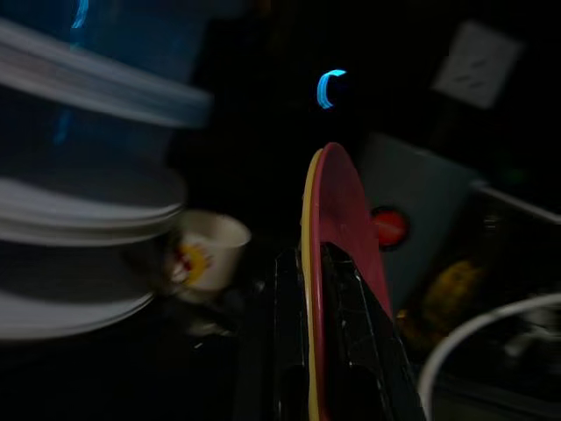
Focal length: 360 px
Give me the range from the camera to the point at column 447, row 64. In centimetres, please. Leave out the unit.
43.0
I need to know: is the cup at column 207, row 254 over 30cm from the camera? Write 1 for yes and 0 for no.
1
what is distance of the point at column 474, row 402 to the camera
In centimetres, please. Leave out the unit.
46.0
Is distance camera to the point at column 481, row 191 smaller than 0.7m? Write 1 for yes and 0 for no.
1
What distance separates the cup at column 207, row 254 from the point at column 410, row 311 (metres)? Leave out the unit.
0.301
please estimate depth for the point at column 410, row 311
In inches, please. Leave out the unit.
19.3
